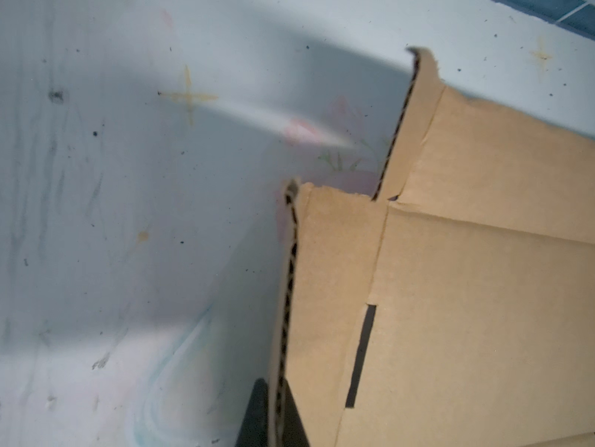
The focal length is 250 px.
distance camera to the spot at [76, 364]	0.103 metres
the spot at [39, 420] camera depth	0.094 metres
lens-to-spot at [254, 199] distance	0.148 metres
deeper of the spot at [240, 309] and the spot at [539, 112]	the spot at [539, 112]
